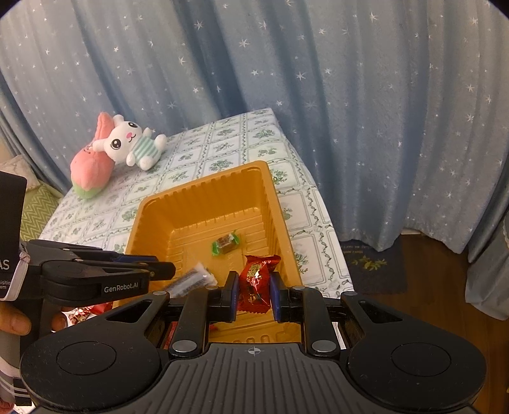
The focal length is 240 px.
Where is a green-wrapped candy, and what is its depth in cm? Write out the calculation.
Location: (226, 244)
Opposite edges: (211, 251), (239, 237)
Size in the image = √((239 - 211)² + (251 - 237)²) = 31 px
Physical size ≈ 4.3 cm
Depth = focal length × physical size / size in the image = 240 × 4.3 / 31 = 33.3 cm
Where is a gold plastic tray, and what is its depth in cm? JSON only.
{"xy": [204, 194], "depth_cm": 36.4}
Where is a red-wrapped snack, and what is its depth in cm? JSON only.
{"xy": [256, 280], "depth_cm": 13.1}
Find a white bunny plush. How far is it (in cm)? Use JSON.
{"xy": [132, 143], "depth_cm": 54.1}
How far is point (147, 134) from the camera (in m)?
0.578
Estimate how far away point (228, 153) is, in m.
0.523
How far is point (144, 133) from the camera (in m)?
0.573
